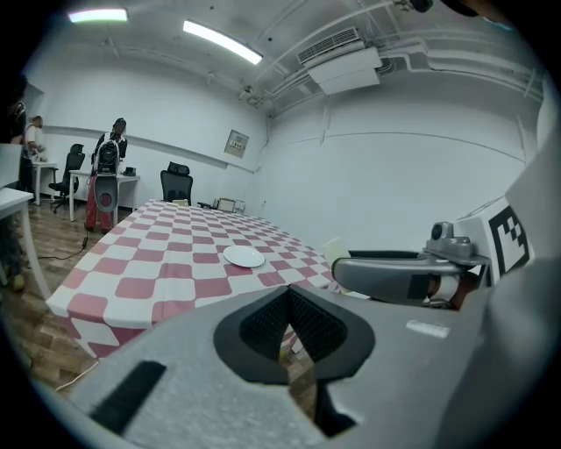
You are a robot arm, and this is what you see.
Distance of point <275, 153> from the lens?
around 2.58 m
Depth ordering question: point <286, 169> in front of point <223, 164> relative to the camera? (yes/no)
yes
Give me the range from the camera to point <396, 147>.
around 1.07 m
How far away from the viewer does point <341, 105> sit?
around 1.57 m
